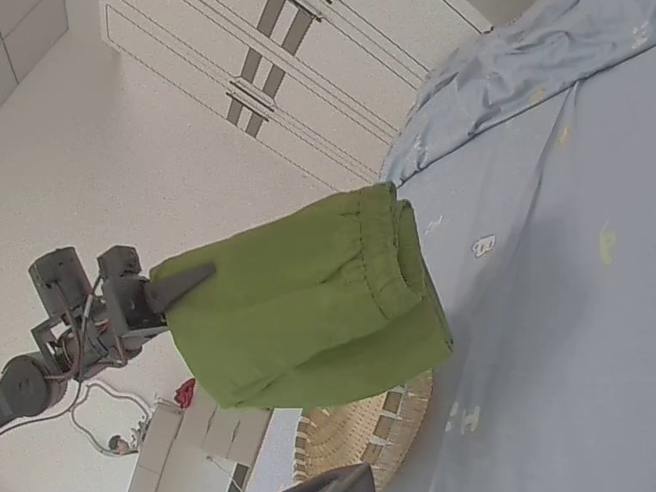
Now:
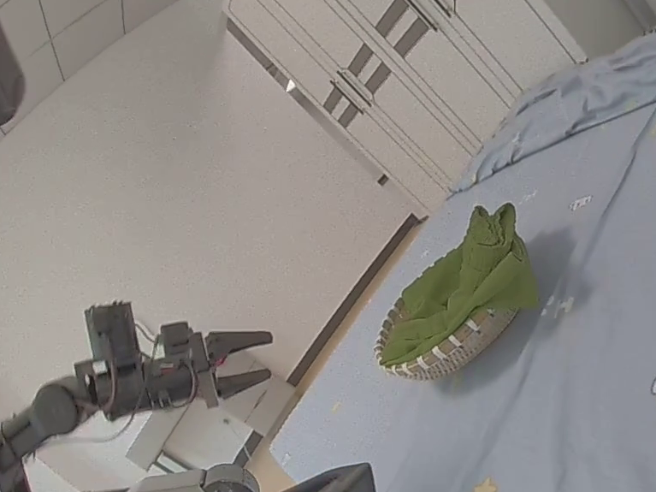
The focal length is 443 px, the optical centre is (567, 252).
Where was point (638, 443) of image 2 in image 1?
out of view
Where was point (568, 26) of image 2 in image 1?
out of view
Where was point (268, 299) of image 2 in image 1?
hidden
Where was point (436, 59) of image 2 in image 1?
[329, 52]
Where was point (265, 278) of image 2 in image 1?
hidden
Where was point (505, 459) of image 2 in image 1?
out of view
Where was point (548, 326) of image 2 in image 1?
[456, 444]
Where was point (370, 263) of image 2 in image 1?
hidden
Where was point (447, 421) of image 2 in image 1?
out of view
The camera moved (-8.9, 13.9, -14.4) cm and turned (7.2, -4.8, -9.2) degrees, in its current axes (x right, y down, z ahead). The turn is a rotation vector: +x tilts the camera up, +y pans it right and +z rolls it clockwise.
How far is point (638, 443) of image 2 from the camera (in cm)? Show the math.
Same point in image 1: out of view, so can't triangulate
Depth by eye ~ 35.0 cm
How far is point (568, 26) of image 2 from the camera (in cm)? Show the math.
Same point in image 1: out of view, so can't triangulate
Depth by eye ~ 143.1 cm
